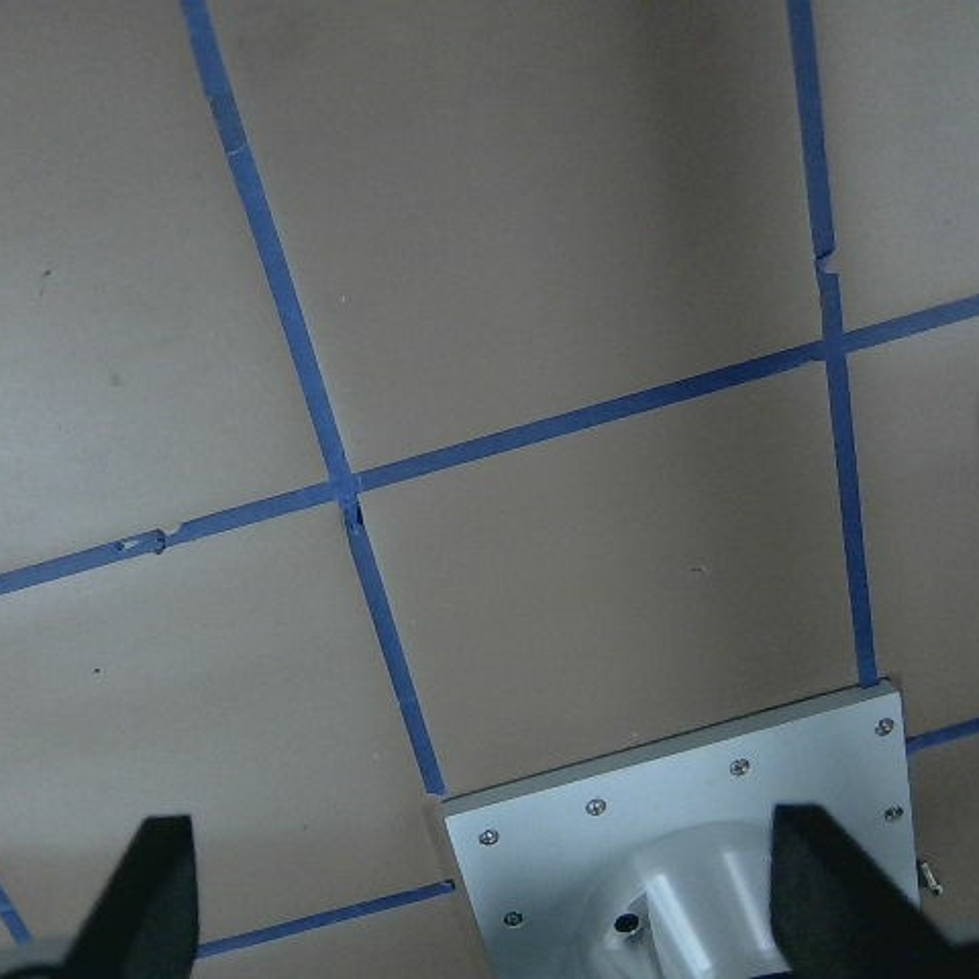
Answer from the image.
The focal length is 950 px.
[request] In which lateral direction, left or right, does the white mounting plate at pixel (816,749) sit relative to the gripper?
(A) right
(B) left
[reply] A
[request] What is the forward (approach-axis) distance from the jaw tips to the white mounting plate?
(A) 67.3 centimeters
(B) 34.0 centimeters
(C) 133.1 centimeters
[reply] B
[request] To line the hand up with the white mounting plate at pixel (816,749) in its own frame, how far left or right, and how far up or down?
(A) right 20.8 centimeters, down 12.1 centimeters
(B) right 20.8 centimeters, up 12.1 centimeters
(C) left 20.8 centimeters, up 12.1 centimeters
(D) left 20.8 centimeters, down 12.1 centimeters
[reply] A
